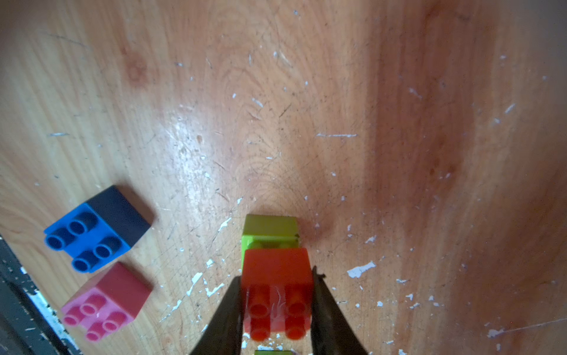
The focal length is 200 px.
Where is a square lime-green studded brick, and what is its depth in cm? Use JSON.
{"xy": [270, 232], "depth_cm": 11.0}
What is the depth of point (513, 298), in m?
0.153
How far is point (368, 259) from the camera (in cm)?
13.8
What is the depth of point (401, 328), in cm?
16.2
